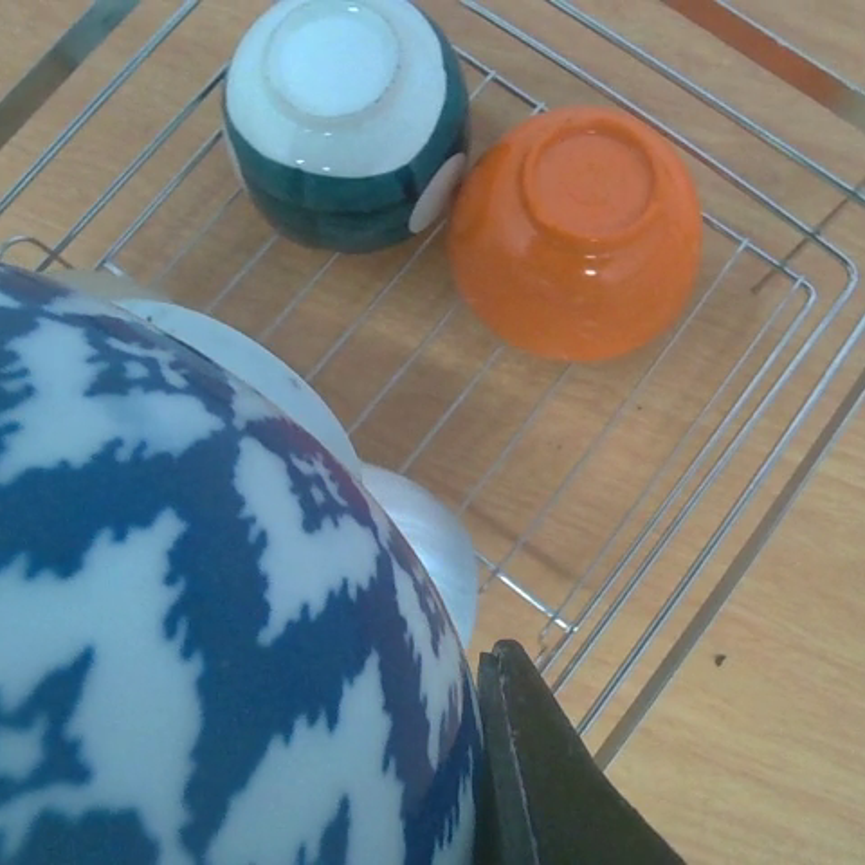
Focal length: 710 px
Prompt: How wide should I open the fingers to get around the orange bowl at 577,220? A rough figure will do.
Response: 11 cm

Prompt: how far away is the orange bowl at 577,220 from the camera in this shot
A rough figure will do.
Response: 28 cm

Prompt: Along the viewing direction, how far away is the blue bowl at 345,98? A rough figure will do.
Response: 28 cm

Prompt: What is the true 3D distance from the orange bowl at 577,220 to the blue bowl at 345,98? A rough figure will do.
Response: 10 cm

